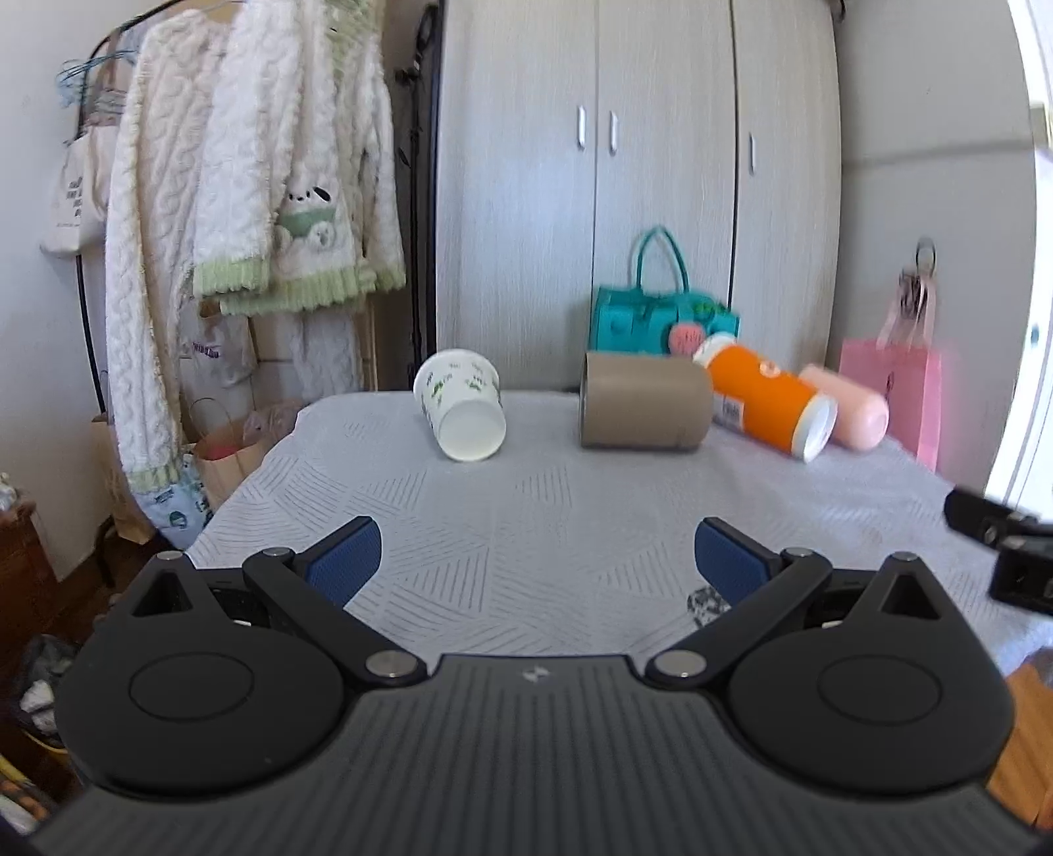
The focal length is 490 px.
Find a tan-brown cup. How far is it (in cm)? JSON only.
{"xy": [638, 402], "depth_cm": 36.8}
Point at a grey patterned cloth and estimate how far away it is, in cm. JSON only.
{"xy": [553, 545], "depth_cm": 27.0}
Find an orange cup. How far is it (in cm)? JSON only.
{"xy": [758, 400], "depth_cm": 39.9}
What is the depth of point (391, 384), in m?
1.294
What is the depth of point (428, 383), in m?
0.386
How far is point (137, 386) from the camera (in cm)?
63.6
